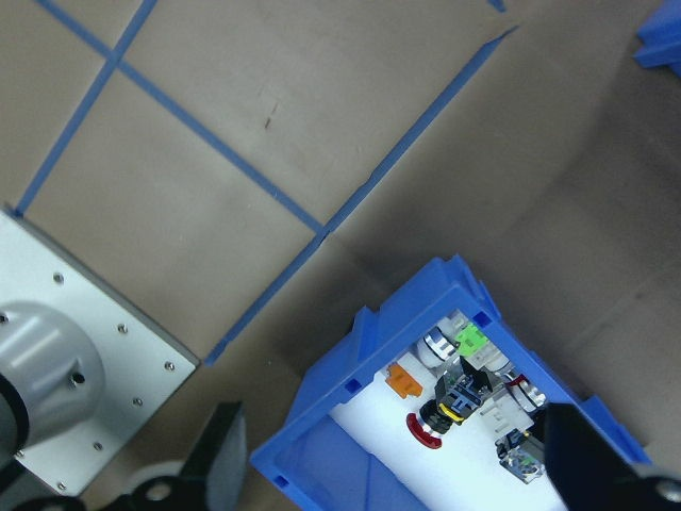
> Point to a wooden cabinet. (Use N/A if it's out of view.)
N/A
> Is the box near (351, 384) at less than 200 mm from the camera? Reply YES or NO. (Use N/A if it's out of view.)
NO
> Tell me the distance between pixel (196, 373) and pixel (73, 110). Report lengths in mm.
277
